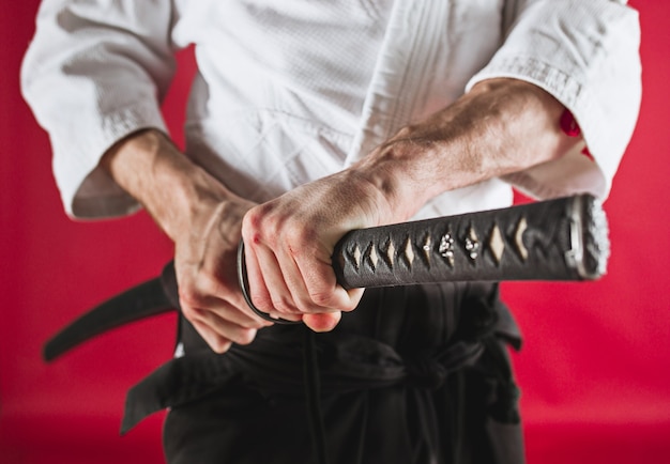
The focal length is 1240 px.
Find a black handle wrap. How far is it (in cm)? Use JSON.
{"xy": [481, 247], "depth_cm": 86.0}
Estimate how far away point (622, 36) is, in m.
1.216
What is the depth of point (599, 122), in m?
1.202
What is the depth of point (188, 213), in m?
1.258
